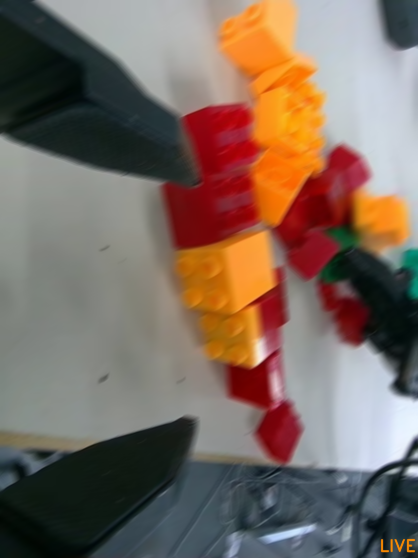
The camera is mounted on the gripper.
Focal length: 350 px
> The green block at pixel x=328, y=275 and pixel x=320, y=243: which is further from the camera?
the green block at pixel x=328, y=275
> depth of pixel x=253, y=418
22.5 cm
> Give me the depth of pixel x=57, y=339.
12.8 cm
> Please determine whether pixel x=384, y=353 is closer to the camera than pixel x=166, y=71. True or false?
false
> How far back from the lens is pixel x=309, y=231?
23.6 cm
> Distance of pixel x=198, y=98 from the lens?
18.1 cm
